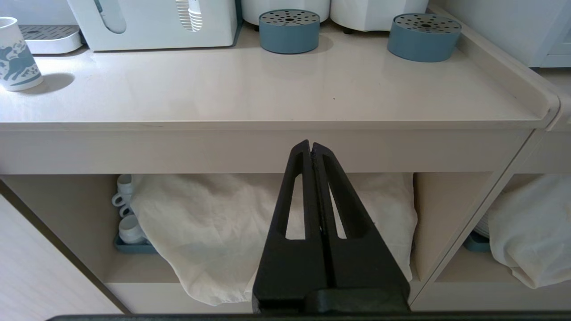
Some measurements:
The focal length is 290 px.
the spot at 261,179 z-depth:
678 mm
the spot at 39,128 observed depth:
395 mm
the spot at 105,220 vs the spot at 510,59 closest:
the spot at 510,59
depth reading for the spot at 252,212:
680 mm
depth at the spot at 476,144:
416 mm
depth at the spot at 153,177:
715 mm
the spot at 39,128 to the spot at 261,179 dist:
405 mm
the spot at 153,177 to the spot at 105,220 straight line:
174 mm
